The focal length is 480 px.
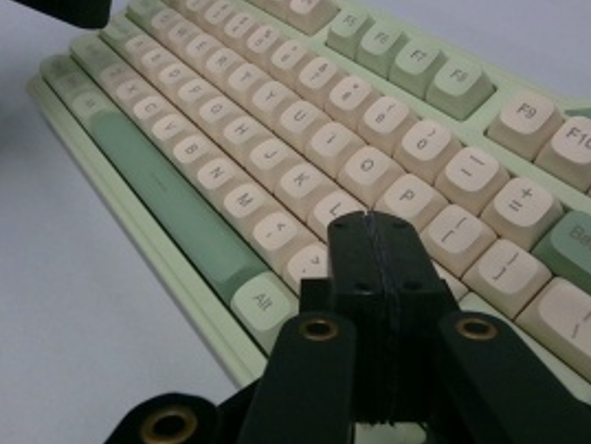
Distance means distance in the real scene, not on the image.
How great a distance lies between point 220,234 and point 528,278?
0.099 meters

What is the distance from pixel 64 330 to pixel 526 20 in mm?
250

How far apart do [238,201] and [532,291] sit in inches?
3.90

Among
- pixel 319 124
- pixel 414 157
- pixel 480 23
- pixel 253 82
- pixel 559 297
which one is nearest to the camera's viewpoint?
pixel 559 297

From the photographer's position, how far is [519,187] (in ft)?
0.451

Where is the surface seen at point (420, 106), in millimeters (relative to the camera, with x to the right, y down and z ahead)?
(46, -42, 173)

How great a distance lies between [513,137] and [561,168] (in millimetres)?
18

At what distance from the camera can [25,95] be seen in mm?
301

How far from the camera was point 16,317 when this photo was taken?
0.676 feet

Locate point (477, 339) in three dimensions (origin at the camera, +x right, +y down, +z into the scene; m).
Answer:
(0.025, 0.016, 0.064)

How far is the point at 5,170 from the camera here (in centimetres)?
26.4

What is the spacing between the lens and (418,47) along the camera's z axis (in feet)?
0.578

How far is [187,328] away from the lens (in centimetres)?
18.1

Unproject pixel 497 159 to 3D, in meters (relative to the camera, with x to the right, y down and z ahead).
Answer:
(0.063, -0.019, 0.144)

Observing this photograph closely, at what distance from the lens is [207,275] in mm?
161

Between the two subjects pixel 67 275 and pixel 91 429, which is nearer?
pixel 91 429

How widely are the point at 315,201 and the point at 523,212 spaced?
0.217 feet

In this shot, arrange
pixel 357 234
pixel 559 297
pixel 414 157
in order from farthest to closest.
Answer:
pixel 414 157, pixel 559 297, pixel 357 234

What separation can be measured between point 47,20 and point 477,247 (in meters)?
0.347

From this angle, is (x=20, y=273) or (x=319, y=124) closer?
(x=319, y=124)

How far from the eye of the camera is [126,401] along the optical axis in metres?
0.172

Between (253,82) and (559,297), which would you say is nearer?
(559,297)

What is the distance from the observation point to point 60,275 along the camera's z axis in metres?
0.213
